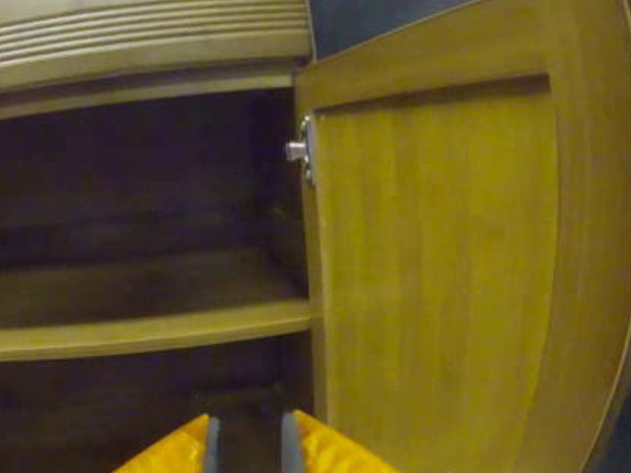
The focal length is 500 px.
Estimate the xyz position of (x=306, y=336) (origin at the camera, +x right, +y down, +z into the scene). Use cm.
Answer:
(-0.7, 11.6, 48.7)

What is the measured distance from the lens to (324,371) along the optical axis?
415 millimetres

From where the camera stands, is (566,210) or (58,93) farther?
(58,93)

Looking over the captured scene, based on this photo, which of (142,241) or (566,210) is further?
(142,241)

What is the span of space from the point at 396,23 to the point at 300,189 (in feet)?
1.730

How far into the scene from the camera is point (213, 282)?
0.533 m

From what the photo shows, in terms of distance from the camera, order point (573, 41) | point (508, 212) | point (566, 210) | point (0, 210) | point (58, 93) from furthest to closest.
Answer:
point (0, 210), point (58, 93), point (508, 212), point (566, 210), point (573, 41)

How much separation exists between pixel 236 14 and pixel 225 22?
0.035 feet

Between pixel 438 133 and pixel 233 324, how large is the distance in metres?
0.293

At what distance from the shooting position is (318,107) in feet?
1.067

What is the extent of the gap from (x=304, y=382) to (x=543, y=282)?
0.399m

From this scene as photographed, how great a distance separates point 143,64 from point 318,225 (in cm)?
18.8

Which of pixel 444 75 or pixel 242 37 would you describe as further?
pixel 242 37

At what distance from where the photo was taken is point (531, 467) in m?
0.172

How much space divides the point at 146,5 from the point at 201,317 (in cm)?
31.5

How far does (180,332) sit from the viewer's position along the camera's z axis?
0.419 metres

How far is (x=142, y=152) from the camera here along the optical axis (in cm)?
62.8

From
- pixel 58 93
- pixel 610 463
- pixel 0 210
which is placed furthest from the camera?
pixel 610 463

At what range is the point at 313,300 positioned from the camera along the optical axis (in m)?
0.421

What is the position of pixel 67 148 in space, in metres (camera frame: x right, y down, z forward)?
(-0.339, -0.138, 0.601)

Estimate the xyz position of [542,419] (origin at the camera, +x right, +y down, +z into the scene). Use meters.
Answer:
(0.092, 0.081, 0.167)

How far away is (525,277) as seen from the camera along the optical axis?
6.84 inches

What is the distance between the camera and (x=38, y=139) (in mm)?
588
